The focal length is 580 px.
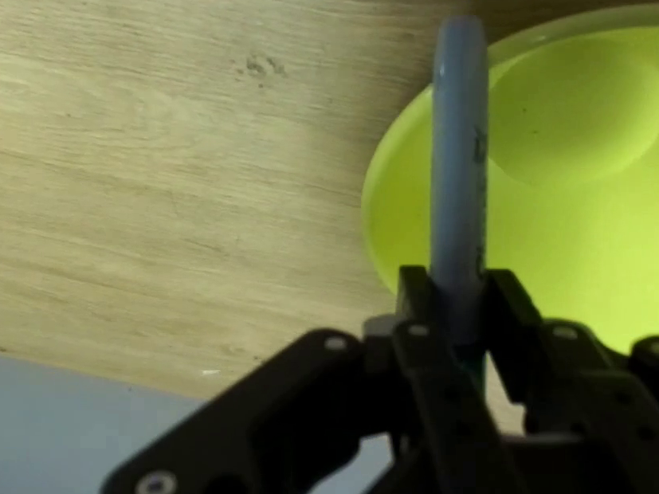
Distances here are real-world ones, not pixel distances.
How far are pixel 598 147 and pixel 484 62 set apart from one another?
0.452 ft

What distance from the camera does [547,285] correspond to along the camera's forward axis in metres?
0.283

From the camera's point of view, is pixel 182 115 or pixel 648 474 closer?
pixel 648 474

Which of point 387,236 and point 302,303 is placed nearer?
point 387,236

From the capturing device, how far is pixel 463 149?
150mm

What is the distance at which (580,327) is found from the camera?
128 mm

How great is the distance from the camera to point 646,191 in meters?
0.261

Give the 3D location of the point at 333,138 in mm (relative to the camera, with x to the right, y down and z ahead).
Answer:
(2, -54, 292)

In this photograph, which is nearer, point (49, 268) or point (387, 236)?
point (387, 236)

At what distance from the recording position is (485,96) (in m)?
0.152

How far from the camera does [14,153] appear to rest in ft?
1.104

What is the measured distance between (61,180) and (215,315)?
0.459 feet

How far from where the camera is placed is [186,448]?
9.0 centimetres

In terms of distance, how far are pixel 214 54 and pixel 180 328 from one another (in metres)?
0.241

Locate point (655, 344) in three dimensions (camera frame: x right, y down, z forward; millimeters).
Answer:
(67, 20, 120)

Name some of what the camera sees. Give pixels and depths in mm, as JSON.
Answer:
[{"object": "marker", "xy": [458, 155], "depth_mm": 150}]

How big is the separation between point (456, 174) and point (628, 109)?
14.2cm

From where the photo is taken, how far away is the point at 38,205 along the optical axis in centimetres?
36.6
